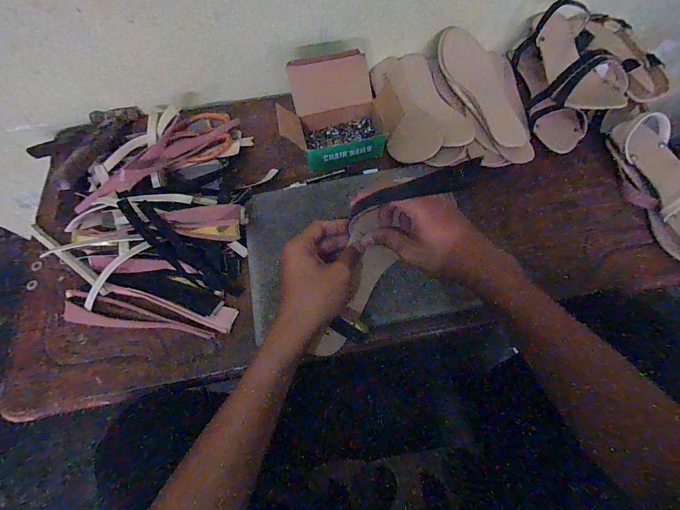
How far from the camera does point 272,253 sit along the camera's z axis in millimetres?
424

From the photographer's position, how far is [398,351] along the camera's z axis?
37.8 cm

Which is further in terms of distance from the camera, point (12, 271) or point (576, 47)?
point (576, 47)

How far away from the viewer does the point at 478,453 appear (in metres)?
0.326

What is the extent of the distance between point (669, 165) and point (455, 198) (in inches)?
11.63

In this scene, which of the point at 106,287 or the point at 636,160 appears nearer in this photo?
the point at 106,287

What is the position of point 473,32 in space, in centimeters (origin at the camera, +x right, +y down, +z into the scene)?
(21.9, -36.6, 52.5)

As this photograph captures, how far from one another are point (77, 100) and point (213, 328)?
0.458m

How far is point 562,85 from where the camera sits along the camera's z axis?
449 mm

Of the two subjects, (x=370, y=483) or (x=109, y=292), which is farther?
(x=109, y=292)

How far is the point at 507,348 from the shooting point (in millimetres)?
343

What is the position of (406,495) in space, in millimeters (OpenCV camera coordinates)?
(67, 241, 320)

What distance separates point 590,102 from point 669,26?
45.8cm

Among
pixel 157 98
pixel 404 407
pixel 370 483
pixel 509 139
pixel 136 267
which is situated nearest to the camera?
pixel 370 483

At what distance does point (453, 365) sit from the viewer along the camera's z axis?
1.195ft

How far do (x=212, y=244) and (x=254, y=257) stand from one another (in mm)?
56

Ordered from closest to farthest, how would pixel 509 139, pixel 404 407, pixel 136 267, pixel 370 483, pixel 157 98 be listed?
pixel 370 483 → pixel 404 407 → pixel 136 267 → pixel 509 139 → pixel 157 98

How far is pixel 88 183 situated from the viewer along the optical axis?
461 millimetres

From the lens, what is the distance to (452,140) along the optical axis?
44.5cm

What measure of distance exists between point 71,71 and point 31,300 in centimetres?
34.5

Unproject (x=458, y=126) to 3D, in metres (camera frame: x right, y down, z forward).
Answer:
(0.171, -0.185, 0.460)

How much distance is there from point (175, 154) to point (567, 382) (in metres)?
0.545

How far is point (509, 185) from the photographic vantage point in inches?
17.58
